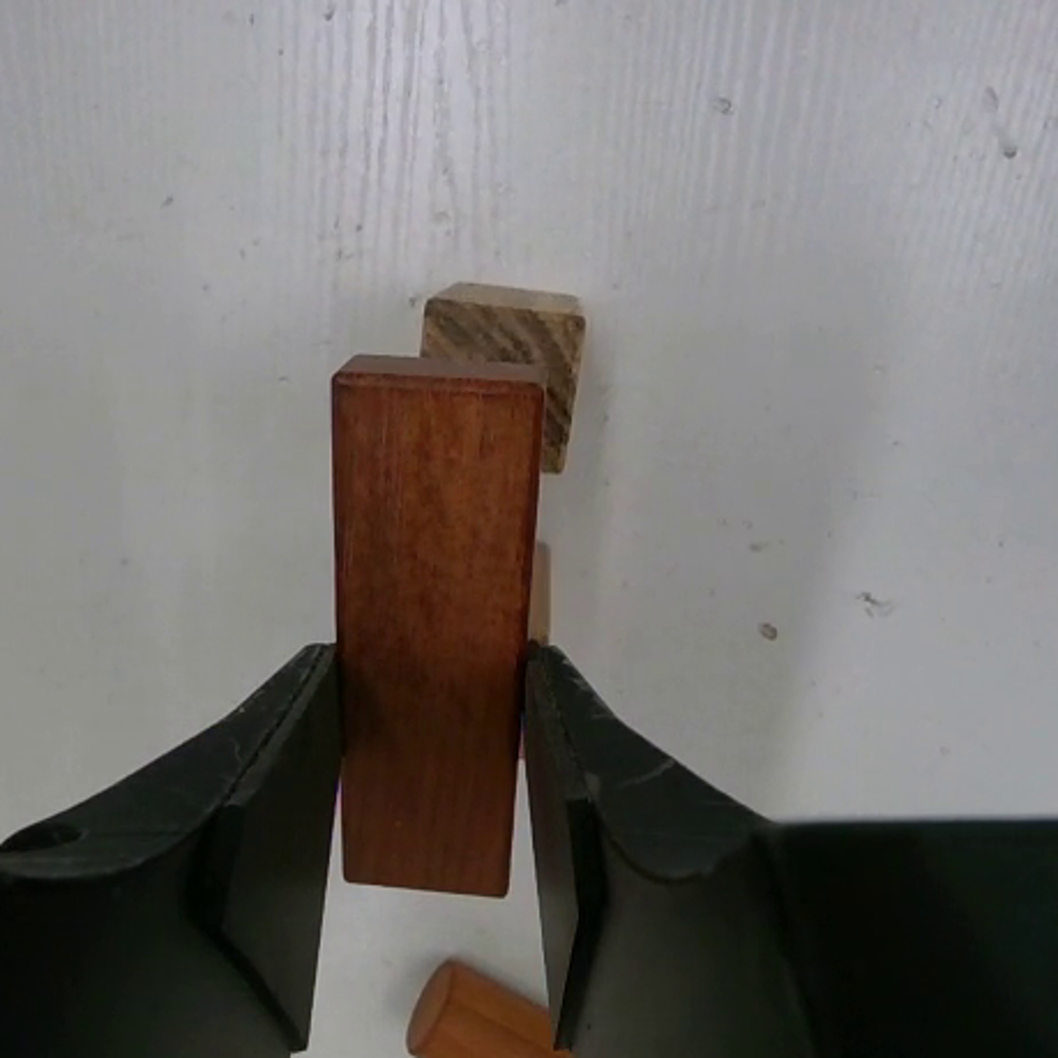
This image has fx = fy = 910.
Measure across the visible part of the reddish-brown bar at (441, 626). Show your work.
Actual size ≈ 2.8 cm
Edge pixels: (337, 626), (526, 626)
Size in the image = 526 - 337 = 189 px
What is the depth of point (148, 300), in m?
0.22
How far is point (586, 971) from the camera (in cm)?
7.2
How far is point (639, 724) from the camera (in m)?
0.25
